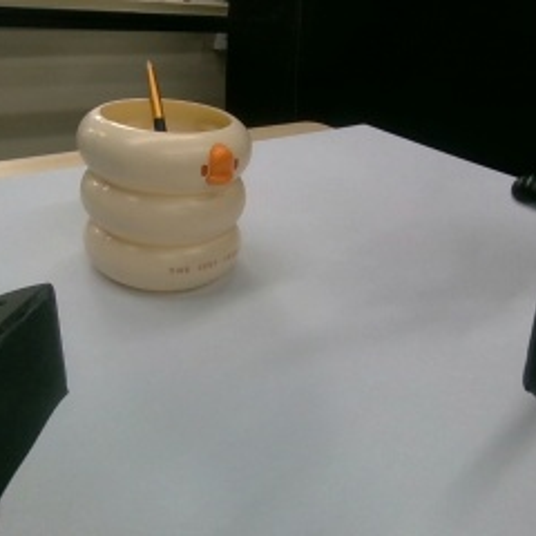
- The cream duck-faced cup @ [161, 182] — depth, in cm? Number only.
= 25.8
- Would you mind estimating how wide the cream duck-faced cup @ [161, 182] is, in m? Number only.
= 0.096
